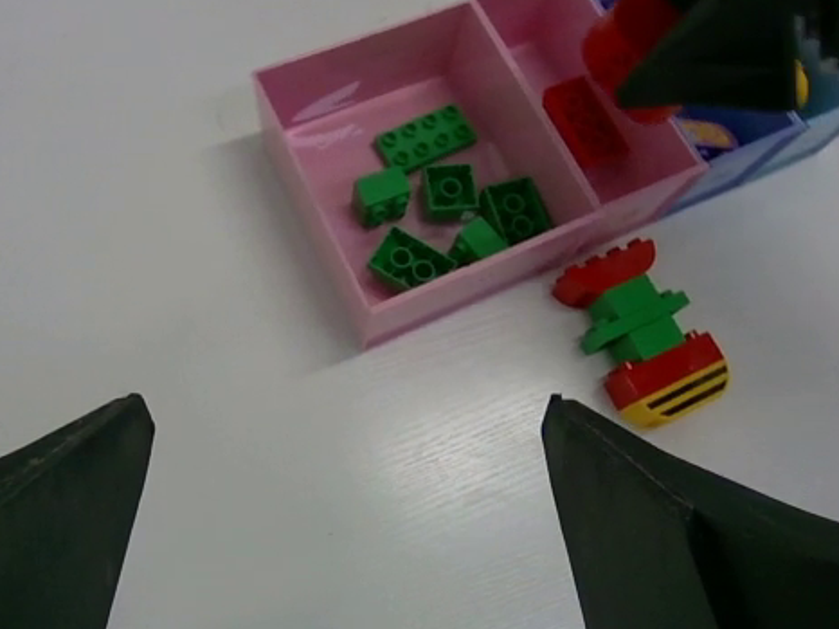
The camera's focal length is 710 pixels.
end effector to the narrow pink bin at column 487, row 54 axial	33.7 cm.
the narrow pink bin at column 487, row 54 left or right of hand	Right.
